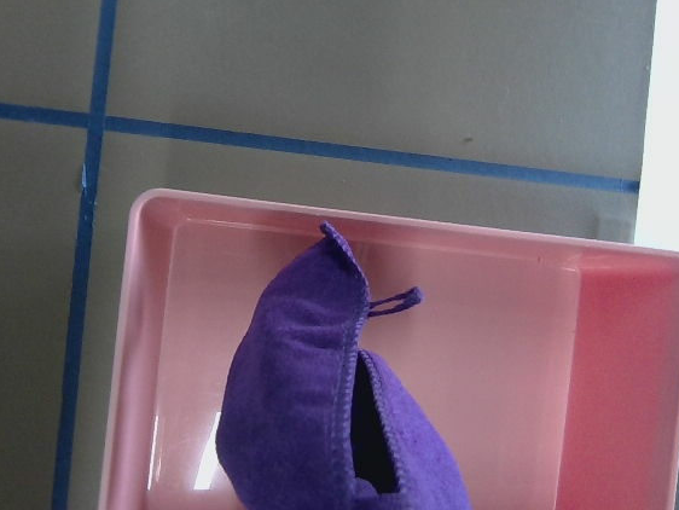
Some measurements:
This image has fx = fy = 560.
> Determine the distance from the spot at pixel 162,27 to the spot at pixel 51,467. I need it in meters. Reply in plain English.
They're about 0.307 meters apart.
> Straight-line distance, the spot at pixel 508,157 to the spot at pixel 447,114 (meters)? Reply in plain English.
Close to 0.057 meters.
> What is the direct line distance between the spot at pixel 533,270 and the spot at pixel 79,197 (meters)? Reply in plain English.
Close to 0.328 meters.
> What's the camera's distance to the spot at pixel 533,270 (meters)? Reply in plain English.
The camera is 0.423 meters from the spot at pixel 533,270.
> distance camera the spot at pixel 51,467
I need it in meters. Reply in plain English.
0.370 meters or so.
